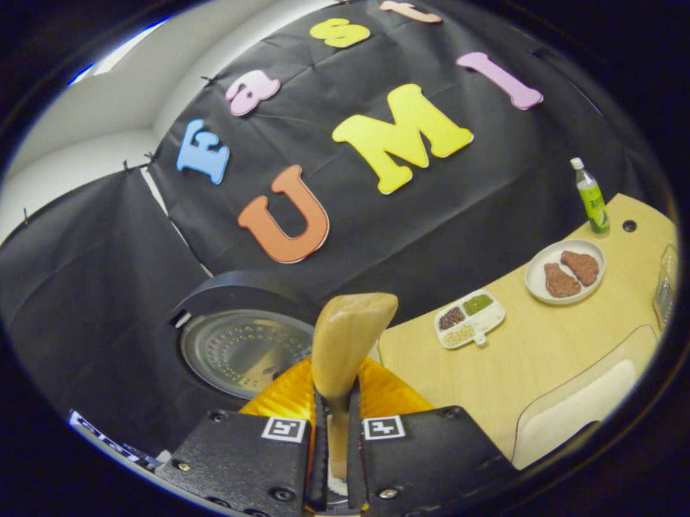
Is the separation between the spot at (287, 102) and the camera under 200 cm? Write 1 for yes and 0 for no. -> 1
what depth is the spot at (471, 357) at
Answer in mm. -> That's 366 mm.
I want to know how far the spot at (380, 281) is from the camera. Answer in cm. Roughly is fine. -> The depth is 71 cm.
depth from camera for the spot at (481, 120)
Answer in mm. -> 474 mm, roughly.
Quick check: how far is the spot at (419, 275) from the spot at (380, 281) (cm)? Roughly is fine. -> I get 12 cm.
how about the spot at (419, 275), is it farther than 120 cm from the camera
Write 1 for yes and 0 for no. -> 0
